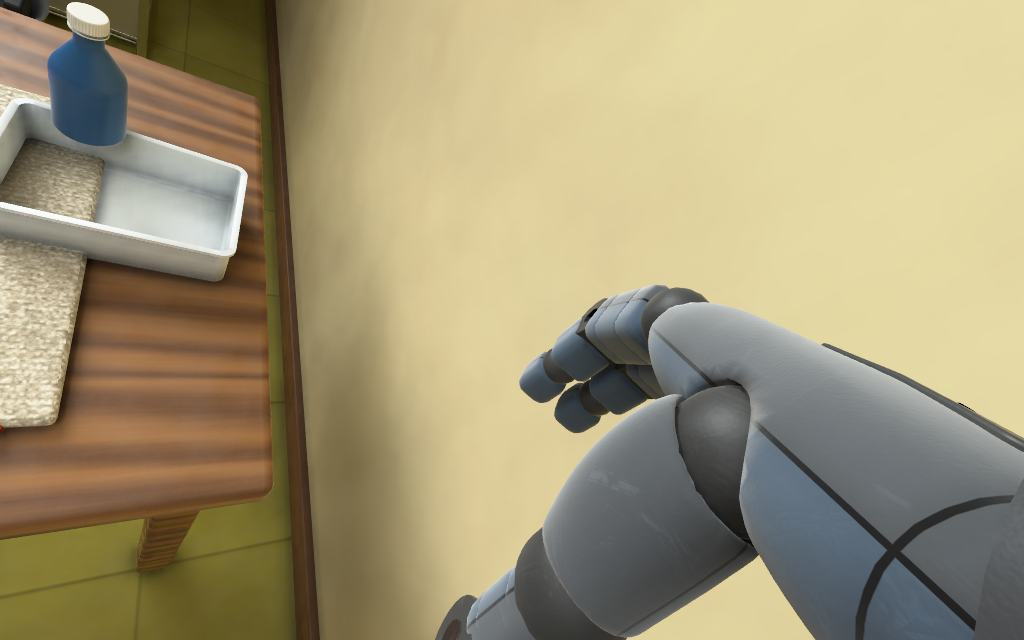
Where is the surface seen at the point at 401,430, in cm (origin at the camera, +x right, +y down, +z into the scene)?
(-18.0, 18.0, 73.5)

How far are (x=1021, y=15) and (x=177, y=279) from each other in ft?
2.340

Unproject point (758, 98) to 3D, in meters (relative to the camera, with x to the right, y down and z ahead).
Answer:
(0.185, -0.166, 0.339)

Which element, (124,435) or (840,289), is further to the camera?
(124,435)

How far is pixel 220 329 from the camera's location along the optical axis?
512 millimetres

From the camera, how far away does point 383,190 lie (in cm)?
88.0

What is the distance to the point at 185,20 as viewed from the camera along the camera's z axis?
69.95 inches

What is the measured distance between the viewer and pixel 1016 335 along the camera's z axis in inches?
9.01

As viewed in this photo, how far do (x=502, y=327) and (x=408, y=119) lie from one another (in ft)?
1.606

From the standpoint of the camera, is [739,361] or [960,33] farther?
[960,33]

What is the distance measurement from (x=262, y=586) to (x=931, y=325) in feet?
4.064

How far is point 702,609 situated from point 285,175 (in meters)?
1.659

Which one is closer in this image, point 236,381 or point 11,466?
point 11,466

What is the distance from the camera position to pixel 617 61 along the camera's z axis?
448mm

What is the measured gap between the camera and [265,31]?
2.034 meters

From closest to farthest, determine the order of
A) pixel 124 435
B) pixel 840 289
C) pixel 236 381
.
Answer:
pixel 840 289 < pixel 124 435 < pixel 236 381

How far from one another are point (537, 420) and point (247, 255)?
42.4 centimetres

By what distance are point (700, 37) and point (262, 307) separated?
1.791ft

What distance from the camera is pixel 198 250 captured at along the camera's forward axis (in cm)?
48.3

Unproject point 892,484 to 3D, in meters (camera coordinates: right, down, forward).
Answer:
(0.038, 0.016, 0.045)

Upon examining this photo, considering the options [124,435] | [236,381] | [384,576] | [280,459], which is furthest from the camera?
[280,459]

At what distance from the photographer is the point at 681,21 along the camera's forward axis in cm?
39.6

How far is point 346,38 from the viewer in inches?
45.35
